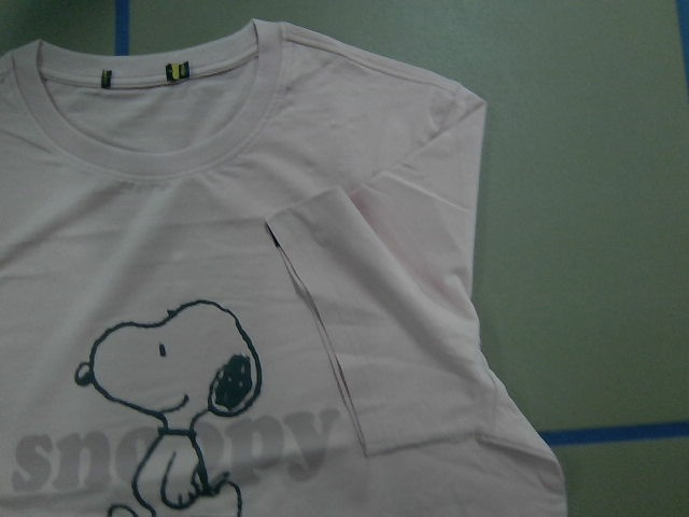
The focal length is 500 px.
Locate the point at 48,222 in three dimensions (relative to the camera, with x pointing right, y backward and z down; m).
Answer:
(-0.203, -0.340, -0.024)

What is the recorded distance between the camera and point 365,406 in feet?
1.051

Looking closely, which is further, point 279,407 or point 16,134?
point 16,134

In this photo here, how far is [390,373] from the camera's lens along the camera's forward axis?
0.323 meters

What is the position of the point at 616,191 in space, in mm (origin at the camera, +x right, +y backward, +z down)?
(183, -337, -45)

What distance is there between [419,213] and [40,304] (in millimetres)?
262

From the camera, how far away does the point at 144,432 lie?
32.3cm

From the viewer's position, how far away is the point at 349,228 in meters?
0.335

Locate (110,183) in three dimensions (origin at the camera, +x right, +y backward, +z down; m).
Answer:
(-0.162, -0.343, -0.050)

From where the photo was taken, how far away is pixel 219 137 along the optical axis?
346 mm

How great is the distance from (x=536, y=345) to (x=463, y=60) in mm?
202

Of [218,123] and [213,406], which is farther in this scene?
[218,123]

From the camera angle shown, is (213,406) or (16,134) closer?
(213,406)

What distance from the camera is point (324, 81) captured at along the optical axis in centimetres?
35.0

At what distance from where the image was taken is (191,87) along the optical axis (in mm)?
351

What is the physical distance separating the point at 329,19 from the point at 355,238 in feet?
0.524

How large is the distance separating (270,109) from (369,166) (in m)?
0.080

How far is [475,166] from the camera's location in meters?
0.341

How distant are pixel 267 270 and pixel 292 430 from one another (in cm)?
10.5

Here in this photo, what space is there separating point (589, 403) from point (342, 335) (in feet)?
0.541

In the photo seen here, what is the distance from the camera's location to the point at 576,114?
0.344 meters
